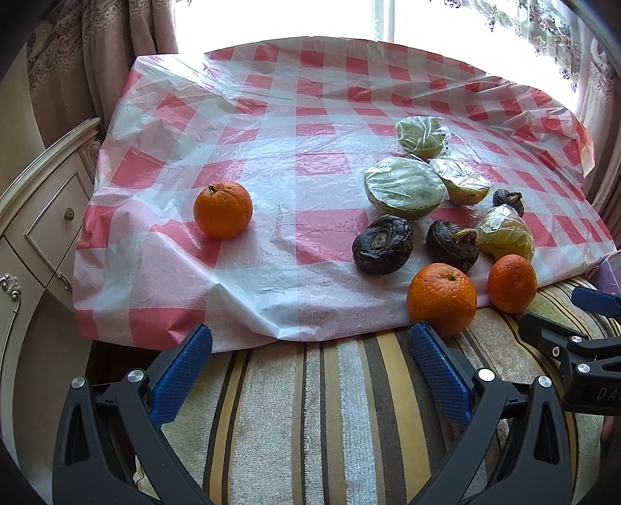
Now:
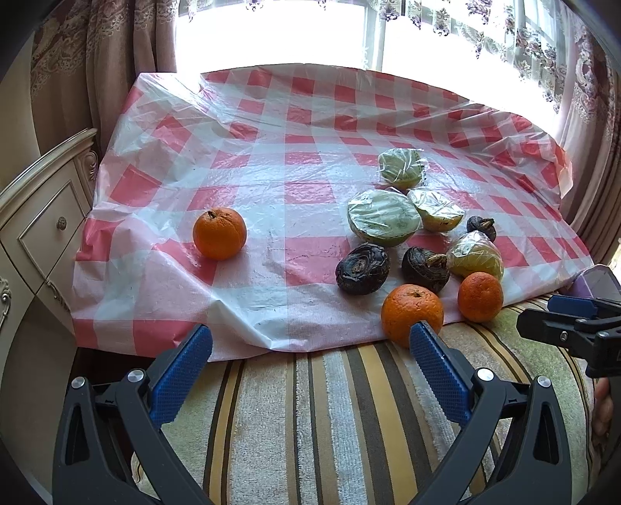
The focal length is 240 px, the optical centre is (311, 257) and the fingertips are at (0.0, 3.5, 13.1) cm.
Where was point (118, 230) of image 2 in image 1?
[117, 214]
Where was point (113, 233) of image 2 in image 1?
[112, 218]
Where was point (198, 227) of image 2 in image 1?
[198, 203]
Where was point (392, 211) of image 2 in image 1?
[414, 180]
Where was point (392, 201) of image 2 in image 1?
[413, 169]
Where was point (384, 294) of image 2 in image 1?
[409, 273]
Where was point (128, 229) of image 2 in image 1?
[126, 212]
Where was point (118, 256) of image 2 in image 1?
[116, 241]
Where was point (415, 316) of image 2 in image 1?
[449, 304]
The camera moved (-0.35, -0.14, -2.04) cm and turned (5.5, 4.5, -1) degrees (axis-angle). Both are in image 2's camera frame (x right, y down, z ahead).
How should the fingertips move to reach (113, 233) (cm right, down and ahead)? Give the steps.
Same point in image 1: (112, 218)
Lens distortion: too large to triangulate
Depth ≈ 16.1 cm
Right of the camera ≈ -17.9 cm
Down from the camera ≈ -2.2 cm
From the fingertips = (right, down, depth) − fingertips = (-17.9, -2.2, 16.1) − (0.0, 3.5, 13.1) = (-17.9, -5.7, 3.0) cm
Between the fingers? no
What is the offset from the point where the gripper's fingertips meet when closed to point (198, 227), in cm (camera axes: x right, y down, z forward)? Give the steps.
Same point in image 1: (198, 203)
Lens distortion: significant, but it mostly cancels in the depth
With the camera's turn undone = (198, 203) rotated by (-5.5, -4.5, 1) degrees = (177, 223)
Parallax in x = 177 − 198 = -21 px
Pixels from centre = 177 − 311 = -134 px
Depth = (focal length × move right − pixels from centre × move ahead) ÷ parallax = (240 × (-0.35) − (-134) × (-2.04)) ÷ (-21) = (-84 − 273.36) ÷ (-21) = -357.36 ÷ (-21) = 17.0 cm
Right of the camera ≈ -8.8 cm
Down from the camera ≈ -2.4 cm
From the fingertips = (right, down, depth) − fingertips = (-8.8, -2.4, 17.0) − (0.0, 3.5, 13.1) = (-8.8, -5.9, 3.9) cm
Between the fingers? no
